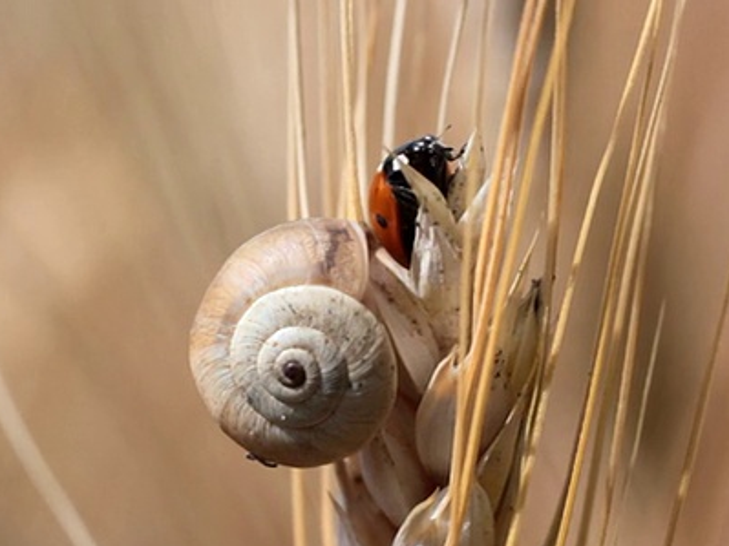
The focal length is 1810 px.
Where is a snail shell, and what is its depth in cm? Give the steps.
Position in the image: (295, 346)
Endpoints: (291, 221), (298, 466)
Span in pixels = sqrt((298 - 291)^2 + (466 - 221)^2) = 245 px
Real span: about 1.3 cm
Depth = focal length * real span / span in pixels = 1810 * 1.3 / 245 = 9.6 cm
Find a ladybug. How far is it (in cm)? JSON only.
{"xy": [401, 192], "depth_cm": 10.2}
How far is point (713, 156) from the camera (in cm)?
12.7
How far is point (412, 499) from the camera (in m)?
0.10
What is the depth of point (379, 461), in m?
0.10
